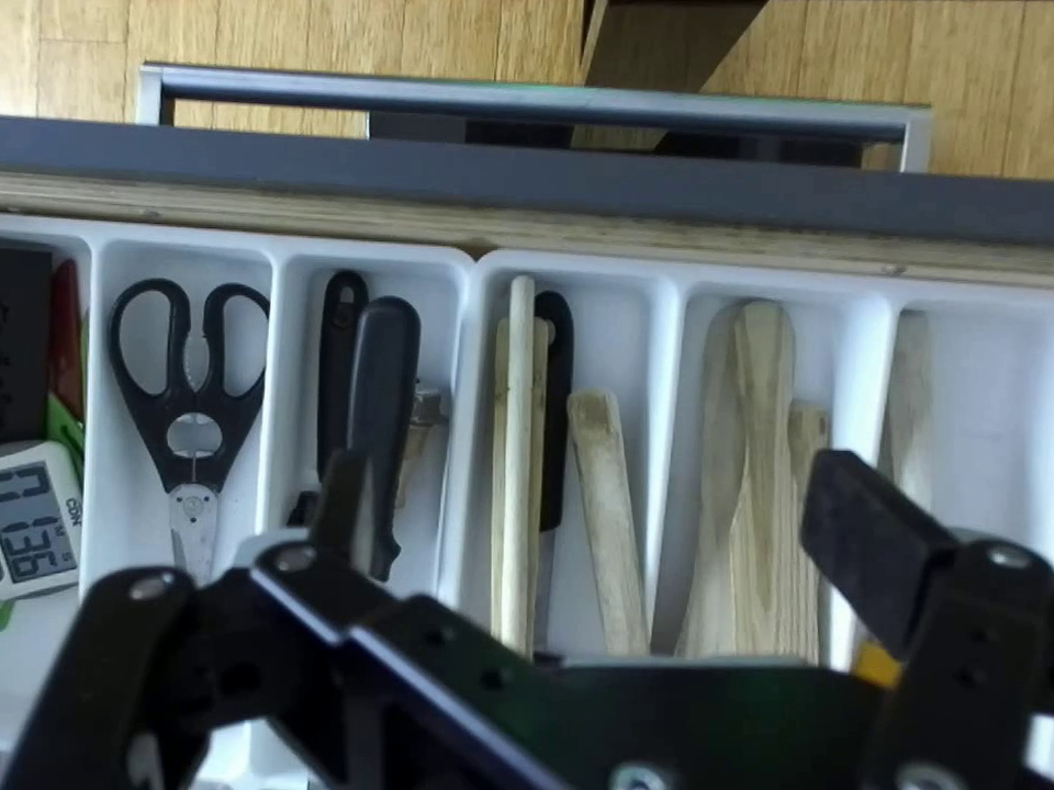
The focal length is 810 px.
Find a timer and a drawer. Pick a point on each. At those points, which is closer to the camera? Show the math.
Timer: at (19, 519), depth ≈ 43.0 cm
Drawer: at (427, 183), depth ≈ 33.1 cm
Compare the depths: 33.1 < 43.0
Answer: drawer
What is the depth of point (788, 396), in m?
0.370
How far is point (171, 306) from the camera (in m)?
0.400
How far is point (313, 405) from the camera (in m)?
0.403
